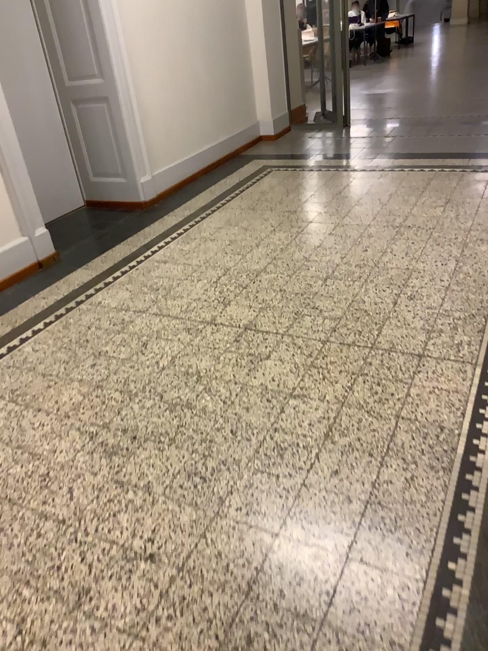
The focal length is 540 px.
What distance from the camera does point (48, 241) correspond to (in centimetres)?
367

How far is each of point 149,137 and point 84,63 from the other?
72 centimetres

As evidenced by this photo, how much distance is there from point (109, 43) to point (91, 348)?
2.61m

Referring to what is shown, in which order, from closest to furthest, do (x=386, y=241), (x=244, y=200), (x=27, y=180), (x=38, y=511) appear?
(x=38, y=511)
(x=386, y=241)
(x=27, y=180)
(x=244, y=200)

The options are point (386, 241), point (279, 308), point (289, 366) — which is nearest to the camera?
point (289, 366)

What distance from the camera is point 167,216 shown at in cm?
423

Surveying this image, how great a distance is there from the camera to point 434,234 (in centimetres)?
333

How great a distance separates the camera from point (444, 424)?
1839mm

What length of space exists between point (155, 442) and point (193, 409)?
21 centimetres

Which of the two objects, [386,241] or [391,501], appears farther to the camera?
[386,241]

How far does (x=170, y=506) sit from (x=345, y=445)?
2.00 ft

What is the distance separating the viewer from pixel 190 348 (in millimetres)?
2475

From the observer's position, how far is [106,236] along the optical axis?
13.1 ft

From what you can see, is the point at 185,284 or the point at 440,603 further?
the point at 185,284

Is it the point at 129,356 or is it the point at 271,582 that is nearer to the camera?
the point at 271,582

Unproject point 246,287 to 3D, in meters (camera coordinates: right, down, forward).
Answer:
(0.02, -0.17, 2.97)

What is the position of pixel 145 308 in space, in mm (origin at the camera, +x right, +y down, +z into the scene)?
(-525, -57, 2895)

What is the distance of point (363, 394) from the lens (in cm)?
204

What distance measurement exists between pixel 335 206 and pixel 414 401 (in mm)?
2328

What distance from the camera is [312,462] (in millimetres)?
1764

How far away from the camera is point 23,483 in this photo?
1.83m

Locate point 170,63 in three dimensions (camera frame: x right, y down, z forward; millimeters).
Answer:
(-623, -2186, 4637)

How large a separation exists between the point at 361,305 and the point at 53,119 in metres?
3.11
